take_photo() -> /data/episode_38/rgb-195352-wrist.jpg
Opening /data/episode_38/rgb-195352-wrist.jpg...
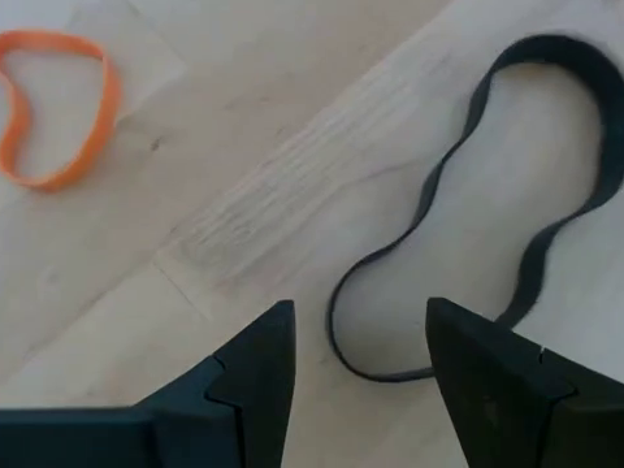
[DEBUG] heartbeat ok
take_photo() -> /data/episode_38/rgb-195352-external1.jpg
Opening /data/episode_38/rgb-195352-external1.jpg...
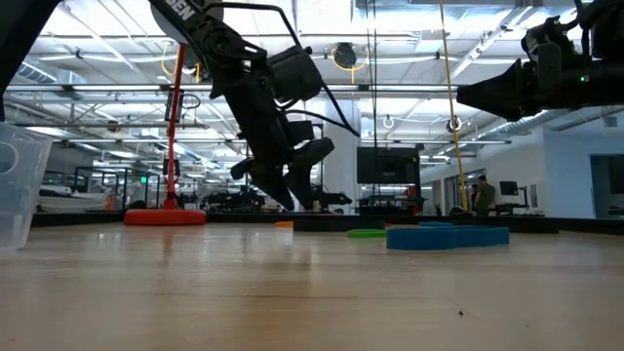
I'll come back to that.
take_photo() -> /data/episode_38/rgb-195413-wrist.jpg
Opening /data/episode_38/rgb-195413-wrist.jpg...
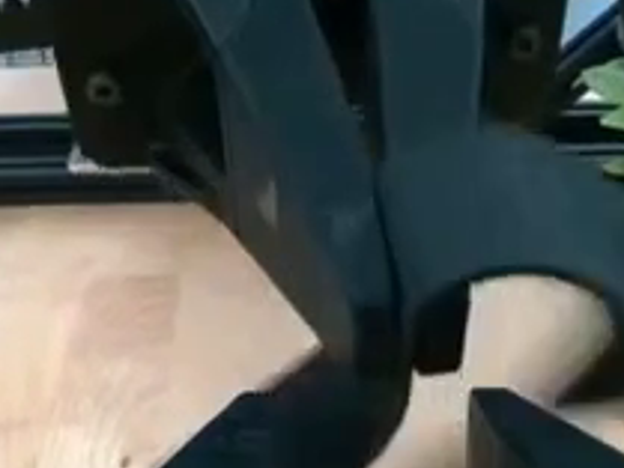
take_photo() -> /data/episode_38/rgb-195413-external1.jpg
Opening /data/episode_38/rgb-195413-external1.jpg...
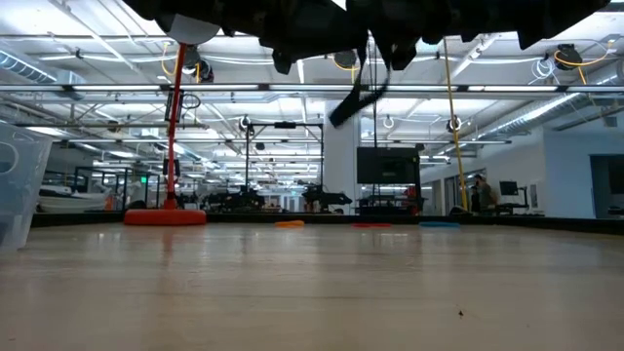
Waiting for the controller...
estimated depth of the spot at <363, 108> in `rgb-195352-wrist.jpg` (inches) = 6.0
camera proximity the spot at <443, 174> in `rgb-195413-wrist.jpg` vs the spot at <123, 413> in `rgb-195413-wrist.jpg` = spot at <443, 174> in `rgb-195413-wrist.jpg`
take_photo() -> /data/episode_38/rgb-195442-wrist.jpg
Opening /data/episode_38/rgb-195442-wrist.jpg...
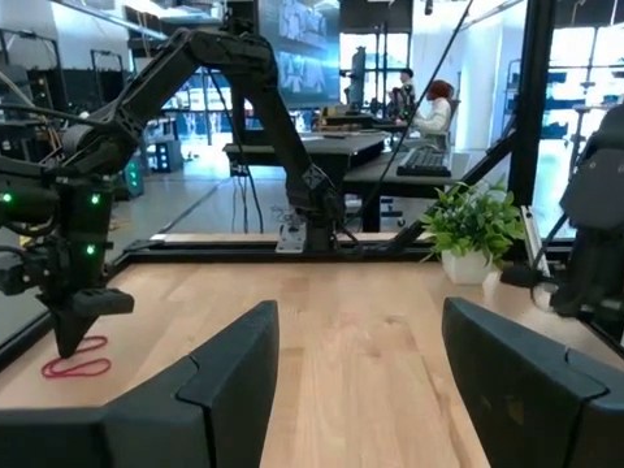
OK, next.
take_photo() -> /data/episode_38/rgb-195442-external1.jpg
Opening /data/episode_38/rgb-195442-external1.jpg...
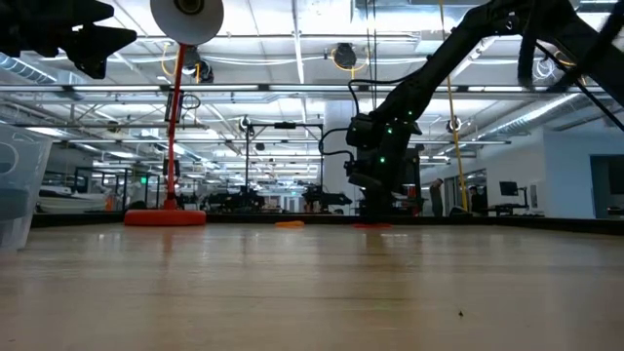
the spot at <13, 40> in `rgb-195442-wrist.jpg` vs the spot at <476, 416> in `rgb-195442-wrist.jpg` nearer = spot at <476, 416> in `rgb-195442-wrist.jpg`
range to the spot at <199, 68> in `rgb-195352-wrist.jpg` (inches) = 6.2
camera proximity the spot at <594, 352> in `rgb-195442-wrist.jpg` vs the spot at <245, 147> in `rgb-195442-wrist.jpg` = spot at <594, 352> in `rgb-195442-wrist.jpg`
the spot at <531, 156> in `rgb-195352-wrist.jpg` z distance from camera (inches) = 5.9
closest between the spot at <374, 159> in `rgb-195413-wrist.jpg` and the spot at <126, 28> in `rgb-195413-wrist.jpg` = spot at <374, 159> in `rgb-195413-wrist.jpg`
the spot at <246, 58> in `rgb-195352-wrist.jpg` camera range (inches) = 6.2
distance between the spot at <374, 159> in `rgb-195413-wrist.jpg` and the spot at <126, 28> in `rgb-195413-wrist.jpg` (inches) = 2.1
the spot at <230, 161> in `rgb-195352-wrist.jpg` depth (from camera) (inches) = 5.8
